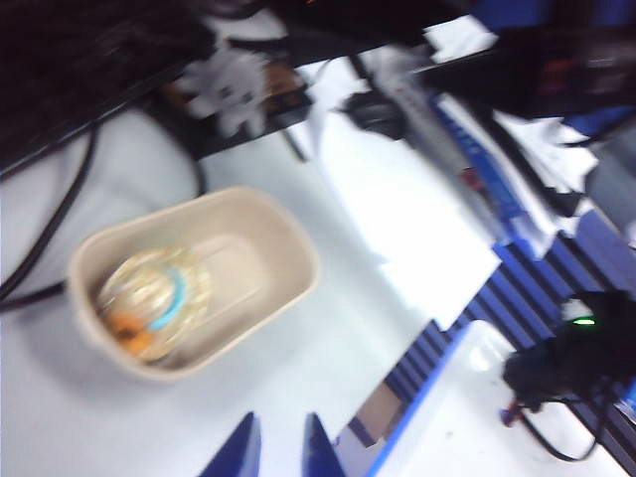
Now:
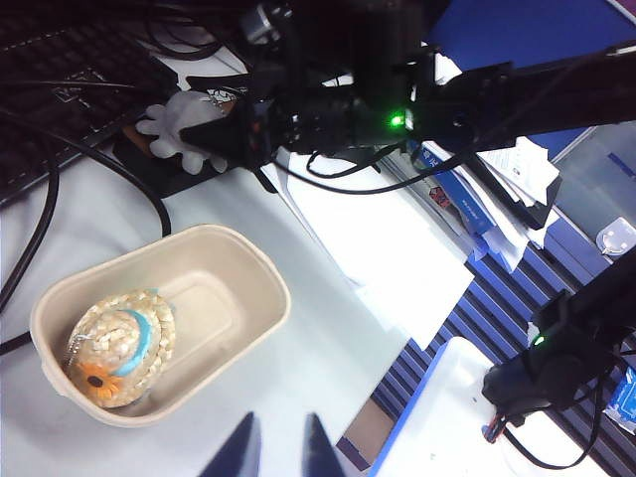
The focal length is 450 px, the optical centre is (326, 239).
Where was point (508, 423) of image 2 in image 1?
[526, 409]
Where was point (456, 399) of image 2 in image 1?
[475, 382]
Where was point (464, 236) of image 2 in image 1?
[492, 220]
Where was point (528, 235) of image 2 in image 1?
[558, 223]
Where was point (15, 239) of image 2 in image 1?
[54, 188]
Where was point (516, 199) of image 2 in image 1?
[550, 185]
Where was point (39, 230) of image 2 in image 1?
[77, 180]
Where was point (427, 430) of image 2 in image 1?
[445, 410]
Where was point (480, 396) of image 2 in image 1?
[499, 379]
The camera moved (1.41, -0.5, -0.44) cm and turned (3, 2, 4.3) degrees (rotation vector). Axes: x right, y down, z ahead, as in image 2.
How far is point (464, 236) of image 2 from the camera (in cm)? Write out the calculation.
Match in image 1: (492, 220)
Lens distortion: small
Corrected for the turn = (492, 220) rotated by (-3, -2, -4.3) degrees = (473, 232)
Disparity in x = 473 − 464 = 9 px, too small to triangulate
Estimated depth ≈ 71.5 cm
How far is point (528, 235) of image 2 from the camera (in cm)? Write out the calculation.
Match in image 1: (558, 223)
Lens distortion: small
Corrected for the turn = (558, 223) rotated by (-3, -2, -4.3) degrees = (537, 230)
Disparity in x = 537 − 528 = 9 px, too small to triangulate
Estimated depth ≈ 69.6 cm
